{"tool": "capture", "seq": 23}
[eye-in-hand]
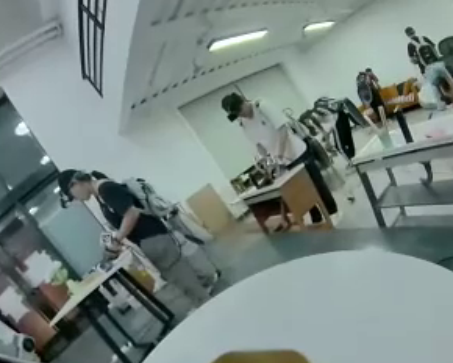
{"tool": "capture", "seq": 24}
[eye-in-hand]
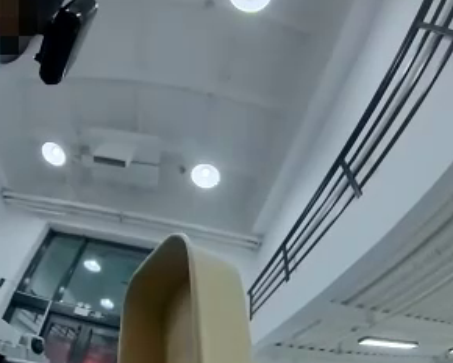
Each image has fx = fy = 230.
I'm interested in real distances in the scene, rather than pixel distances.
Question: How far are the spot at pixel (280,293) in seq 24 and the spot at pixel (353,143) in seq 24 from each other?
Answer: 6.3 ft.

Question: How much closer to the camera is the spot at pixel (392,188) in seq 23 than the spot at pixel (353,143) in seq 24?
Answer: 3.1 ft.

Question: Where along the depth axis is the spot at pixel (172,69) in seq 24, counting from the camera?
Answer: 12.5 ft.

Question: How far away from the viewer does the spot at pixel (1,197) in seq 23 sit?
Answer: 10.2 ft.

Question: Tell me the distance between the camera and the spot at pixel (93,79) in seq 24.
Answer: 12.7 ft.

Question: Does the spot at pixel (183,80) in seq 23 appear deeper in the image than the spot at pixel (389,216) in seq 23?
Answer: Yes.

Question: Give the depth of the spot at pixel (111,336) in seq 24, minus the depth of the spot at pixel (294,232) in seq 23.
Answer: 3.5 ft.

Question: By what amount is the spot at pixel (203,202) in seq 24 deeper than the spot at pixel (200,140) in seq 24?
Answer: 2.3 ft.

